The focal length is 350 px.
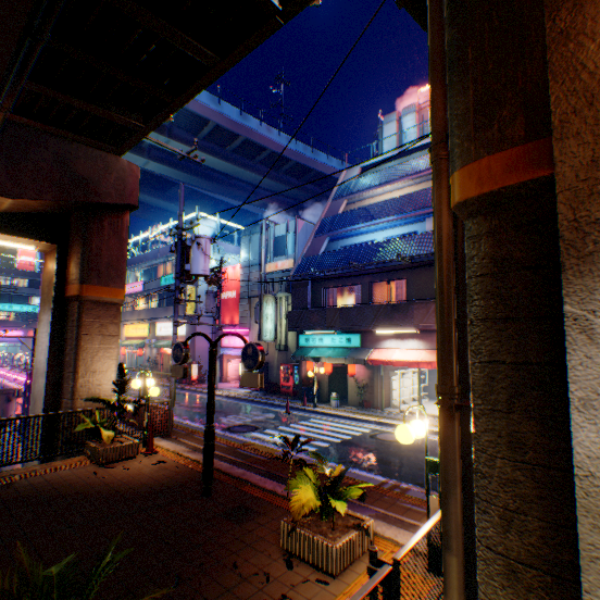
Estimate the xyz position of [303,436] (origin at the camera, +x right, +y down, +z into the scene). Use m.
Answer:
(0.14, 5.36, 13.51)

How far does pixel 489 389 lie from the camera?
3118 mm

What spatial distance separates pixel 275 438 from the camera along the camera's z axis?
13.1m

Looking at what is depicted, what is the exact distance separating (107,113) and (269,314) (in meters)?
17.2

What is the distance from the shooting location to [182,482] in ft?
25.6

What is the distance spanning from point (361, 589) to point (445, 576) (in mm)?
1170

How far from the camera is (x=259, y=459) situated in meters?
10.0

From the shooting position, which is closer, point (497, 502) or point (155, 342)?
point (497, 502)

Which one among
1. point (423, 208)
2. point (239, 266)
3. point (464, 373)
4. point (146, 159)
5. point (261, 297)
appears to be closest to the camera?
point (464, 373)

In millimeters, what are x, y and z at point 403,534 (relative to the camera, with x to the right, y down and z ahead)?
(1726, 3906, 5740)

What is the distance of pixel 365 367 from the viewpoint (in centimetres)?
1935

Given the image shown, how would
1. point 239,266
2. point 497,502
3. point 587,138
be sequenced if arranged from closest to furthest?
point 587,138, point 497,502, point 239,266

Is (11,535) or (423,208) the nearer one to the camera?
(11,535)

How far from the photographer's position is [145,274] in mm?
37786

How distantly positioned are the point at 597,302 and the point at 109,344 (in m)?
12.0

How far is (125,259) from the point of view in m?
11.6

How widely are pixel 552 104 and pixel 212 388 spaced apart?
6.93m

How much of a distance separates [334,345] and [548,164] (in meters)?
17.4

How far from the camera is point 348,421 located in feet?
53.7

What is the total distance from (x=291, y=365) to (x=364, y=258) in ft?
29.2

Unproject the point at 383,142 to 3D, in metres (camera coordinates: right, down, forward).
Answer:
(6.04, -11.42, 25.83)

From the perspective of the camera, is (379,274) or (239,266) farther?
(239,266)

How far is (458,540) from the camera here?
135 inches
